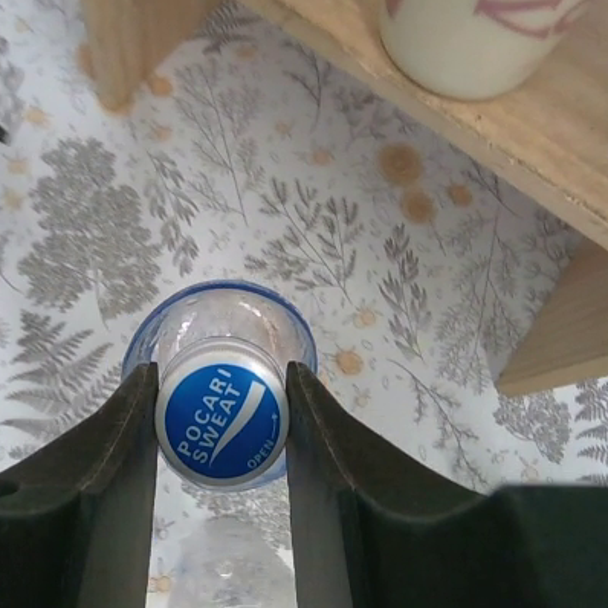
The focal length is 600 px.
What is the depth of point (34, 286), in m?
0.45
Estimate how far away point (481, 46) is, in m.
0.23
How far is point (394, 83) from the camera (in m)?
0.27
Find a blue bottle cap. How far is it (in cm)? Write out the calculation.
Location: (222, 407)
Endpoints: (222, 338), (222, 486)
Apparent size = 486 - 338 = 148 px
Physical size: about 3.2 cm
Depth = focal length * physical size / apparent size = 600 * 3.2 / 148 = 13.0 cm
